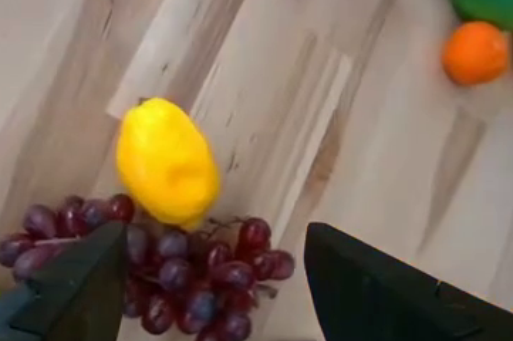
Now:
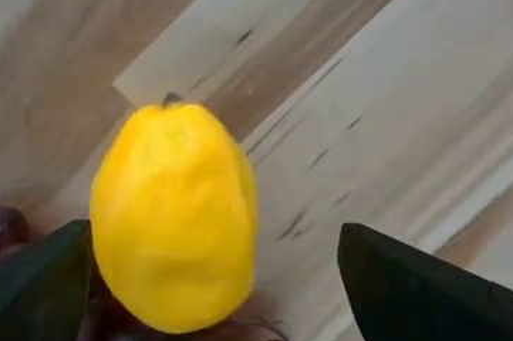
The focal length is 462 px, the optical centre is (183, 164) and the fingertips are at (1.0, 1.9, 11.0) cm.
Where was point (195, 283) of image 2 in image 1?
[191, 175]
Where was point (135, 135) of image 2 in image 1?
[134, 119]
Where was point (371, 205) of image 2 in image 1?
[269, 138]
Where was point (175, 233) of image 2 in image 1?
[172, 154]
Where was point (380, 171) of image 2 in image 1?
[265, 117]
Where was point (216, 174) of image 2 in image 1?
[180, 122]
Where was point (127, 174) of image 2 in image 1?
[135, 140]
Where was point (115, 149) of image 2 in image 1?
[123, 136]
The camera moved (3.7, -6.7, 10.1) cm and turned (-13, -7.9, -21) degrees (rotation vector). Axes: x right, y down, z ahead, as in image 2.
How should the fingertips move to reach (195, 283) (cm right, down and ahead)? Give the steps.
Match in image 1: (191, 175)
Lens distortion: small
Corrected for the turn = (191, 175) rotated by (13, 7.9, 21) degrees = (270, 85)
Shift in y = 85 - 283 = -198 px
Pixels from centre = 85 - 164 = -79 px
Depth = (focal length * move down - pixels from centre * move ahead) / shift = (462 * (-6.7) - (-79) * 10.1) / (-198) = (-3095.4 - (-797.9)) / (-198) = -2297.5 / (-198) = 11.6 cm
Right of the camera = (x - centre x) * depth / focal length = (195 - 183) * 11.6 / 462 = 0.3 cm
Down from the camera = (y - centre y) * depth / focal length = (283 - 164) * 11.6 / 462 = 3.0 cm
Offset = (right, down, depth) - fingertips = (0.3, 3.0, 11.6) - (1.0, 1.9, 11.0) = (-0.7, 1.1, 0.6) cm
Between the fingers? maybe
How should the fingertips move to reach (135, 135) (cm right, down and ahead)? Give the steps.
Match in image 1: (134, 119)
Lens distortion: small
Corrected for the turn = (134, 119) rotated by (13, 7.9, 21) degrees = (236, 8)
Shift in y = 8 - 135 = -127 px
Pixels from centre = 8 - 164 = -156 px
Depth = (focal length * move down - pixels from centre * move ahead) / shift = (462 * (-6.7) - (-156) * 10.1) / (-127) = (-3095.4 - (-1575.6)) / (-127) = -1519.8 / (-127) = 12.0 cm
Right of the camera = (x - centre x) * depth / focal length = (135 - 183) * 12.0 / 462 = -1.2 cm
Down from the camera = (y - centre y) * depth / focal length = (135 - 164) * 12.0 / 462 = -0.8 cm
Offset = (right, down, depth) - fingertips = (-1.2, -0.8, 12.0) - (1.0, 1.9, 11.0) = (-2.2, -2.7, 1.0) cm
Between the fingers? no
